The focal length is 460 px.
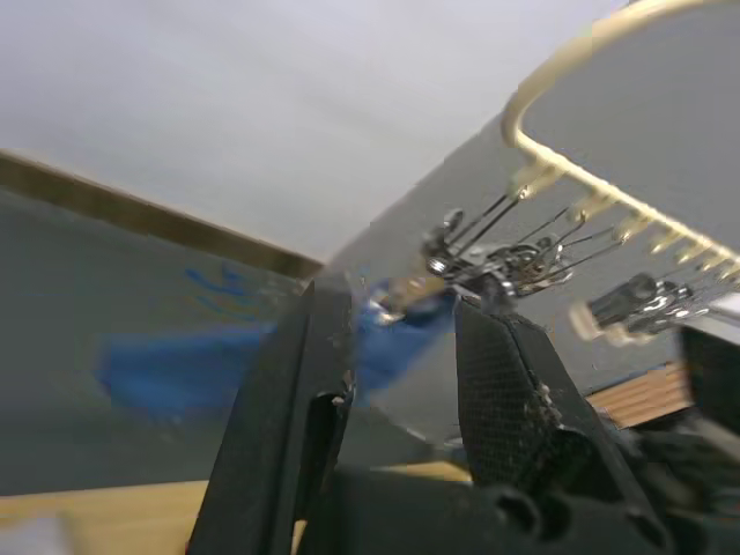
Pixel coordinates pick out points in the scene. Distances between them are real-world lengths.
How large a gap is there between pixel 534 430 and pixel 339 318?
34mm

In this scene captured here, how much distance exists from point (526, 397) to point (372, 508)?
3.4cm

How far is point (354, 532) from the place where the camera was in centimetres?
4.3

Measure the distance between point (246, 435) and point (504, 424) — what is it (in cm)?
4.0

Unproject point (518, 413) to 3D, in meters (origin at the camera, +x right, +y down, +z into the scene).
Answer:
(0.023, 0.020, 0.069)

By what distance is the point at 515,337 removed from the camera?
0.259ft

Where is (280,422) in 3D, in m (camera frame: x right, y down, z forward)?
(-0.011, 0.018, 0.059)

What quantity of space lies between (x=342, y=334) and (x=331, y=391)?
0.012 meters

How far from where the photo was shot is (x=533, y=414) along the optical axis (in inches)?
2.60

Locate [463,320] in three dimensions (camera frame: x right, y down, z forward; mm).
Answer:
(20, 8, 96)

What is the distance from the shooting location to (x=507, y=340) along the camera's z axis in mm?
78

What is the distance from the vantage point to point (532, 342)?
0.078 meters

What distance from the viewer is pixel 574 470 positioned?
0.208 feet

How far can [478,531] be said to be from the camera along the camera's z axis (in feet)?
0.149

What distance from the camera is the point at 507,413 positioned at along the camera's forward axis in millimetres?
72

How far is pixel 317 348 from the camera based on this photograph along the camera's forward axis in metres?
0.069

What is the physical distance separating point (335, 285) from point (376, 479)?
44 millimetres

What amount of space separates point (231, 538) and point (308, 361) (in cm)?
2.5
